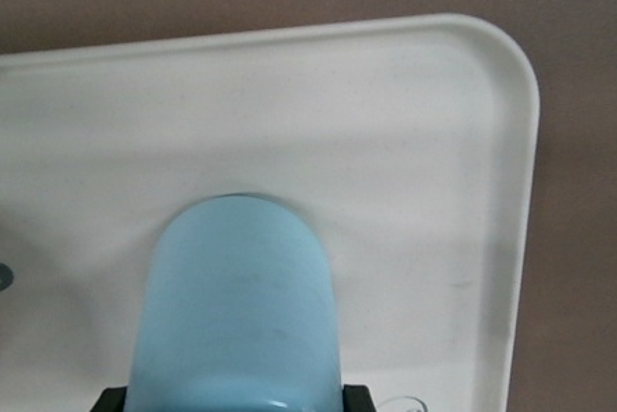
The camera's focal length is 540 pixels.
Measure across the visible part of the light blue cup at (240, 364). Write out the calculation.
Physical size ≈ 5.3 cm
Edge pixels: (133, 364), (339, 364)
Size in the image = 339 - 133 = 206 px
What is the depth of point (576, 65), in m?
0.181
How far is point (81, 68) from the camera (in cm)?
17.2
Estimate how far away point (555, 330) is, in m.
0.223
